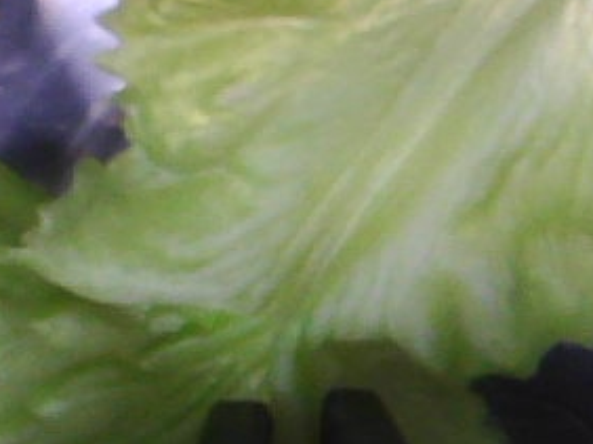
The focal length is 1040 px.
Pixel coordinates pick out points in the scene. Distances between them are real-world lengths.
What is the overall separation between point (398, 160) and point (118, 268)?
3.4cm

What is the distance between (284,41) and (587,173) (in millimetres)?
37

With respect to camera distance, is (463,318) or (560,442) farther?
(560,442)

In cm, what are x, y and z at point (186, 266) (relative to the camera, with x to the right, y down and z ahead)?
(-1.2, 0.5, 11.6)

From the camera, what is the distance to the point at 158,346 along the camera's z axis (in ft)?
0.387

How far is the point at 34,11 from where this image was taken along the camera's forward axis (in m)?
0.145

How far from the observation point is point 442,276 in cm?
11.8

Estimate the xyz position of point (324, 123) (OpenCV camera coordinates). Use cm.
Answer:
(0.3, -1.1, 11.6)

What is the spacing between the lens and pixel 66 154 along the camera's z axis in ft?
0.476

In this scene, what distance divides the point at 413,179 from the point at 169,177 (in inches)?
1.09

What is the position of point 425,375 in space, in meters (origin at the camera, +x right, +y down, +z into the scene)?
(0.015, 0.018, 0.119)

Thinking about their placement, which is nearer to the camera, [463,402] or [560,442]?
[463,402]

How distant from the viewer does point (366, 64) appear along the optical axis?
0.116 metres

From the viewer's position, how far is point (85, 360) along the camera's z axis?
0.118 meters

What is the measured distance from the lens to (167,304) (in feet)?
0.384

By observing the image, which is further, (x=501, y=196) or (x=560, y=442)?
(x=560, y=442)

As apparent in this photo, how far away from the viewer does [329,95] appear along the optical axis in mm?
116

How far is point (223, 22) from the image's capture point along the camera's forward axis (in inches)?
4.54

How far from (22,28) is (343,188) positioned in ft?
0.189
